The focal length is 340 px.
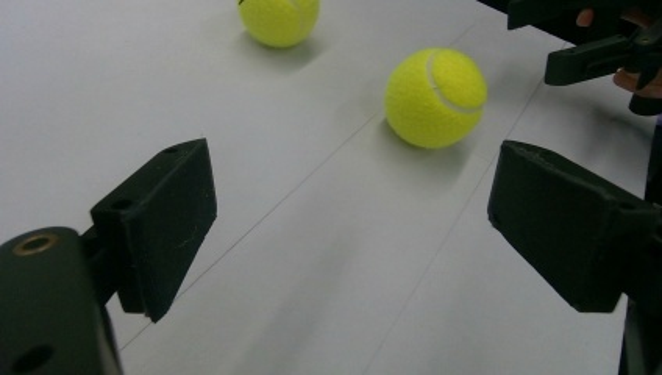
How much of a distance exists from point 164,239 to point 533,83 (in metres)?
0.369

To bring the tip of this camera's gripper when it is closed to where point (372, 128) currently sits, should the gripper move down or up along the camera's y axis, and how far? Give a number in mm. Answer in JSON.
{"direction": "up", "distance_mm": 40}

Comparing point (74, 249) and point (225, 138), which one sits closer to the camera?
point (74, 249)

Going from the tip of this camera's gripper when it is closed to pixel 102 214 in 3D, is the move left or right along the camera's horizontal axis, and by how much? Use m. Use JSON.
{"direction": "left", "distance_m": 0.048}

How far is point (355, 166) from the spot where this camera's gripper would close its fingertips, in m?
0.126

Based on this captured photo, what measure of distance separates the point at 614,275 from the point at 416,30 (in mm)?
338

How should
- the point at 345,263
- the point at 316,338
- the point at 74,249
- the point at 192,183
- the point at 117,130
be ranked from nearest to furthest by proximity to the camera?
the point at 74,249 < the point at 192,183 < the point at 316,338 < the point at 345,263 < the point at 117,130

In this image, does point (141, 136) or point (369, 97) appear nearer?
point (141, 136)

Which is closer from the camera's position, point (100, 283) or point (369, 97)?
point (100, 283)

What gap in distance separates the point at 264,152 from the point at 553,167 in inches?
6.98

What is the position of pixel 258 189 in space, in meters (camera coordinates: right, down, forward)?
(-0.045, 0.001, 0.209)

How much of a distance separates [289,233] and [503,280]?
0.131 meters

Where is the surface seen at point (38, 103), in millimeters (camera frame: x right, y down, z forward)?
(-189, -54, 217)

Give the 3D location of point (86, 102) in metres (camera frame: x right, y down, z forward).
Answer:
(-0.163, -0.057, 0.224)

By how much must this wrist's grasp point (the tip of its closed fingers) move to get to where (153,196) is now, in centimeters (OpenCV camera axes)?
(-4.1, 0.6, -3.8)

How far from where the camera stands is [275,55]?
28.7 centimetres

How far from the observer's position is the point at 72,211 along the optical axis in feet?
0.591

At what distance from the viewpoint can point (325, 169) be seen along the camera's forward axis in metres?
0.227

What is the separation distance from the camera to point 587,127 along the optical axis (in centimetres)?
30.6

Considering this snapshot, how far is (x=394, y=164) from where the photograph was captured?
240 millimetres

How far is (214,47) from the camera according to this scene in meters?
0.280

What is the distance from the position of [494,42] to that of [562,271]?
0.362m

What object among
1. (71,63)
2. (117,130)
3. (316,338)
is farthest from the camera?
(71,63)

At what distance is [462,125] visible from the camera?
0.214m

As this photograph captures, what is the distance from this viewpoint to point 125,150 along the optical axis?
0.208 metres

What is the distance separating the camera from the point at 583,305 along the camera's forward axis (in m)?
0.072
